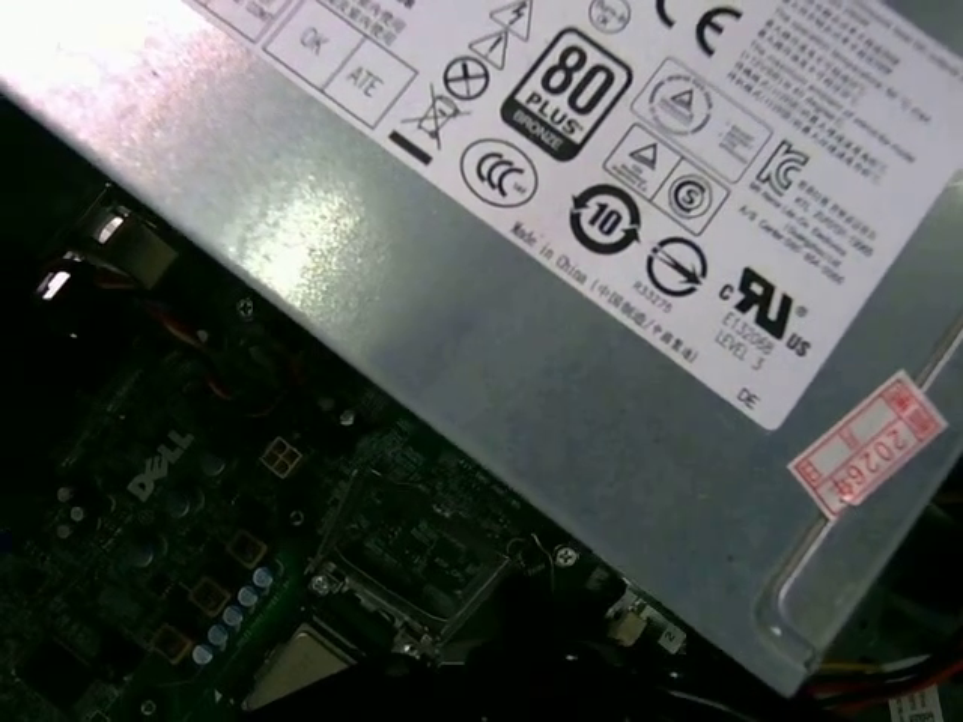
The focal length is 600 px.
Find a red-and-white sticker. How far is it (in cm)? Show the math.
Position in the image: (894, 424)
Opposite edges: (811, 495), (926, 397)
Span in the image = √((926 - 811)² + (495 - 397)²) = 151 px
Real span ≈ 1.5 cm
Depth = focal length × real span / span in the image = 600 × 1.5 / 151 = 6.0 cm
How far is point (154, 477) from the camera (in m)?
0.193
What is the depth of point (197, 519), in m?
0.193
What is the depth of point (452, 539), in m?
0.195
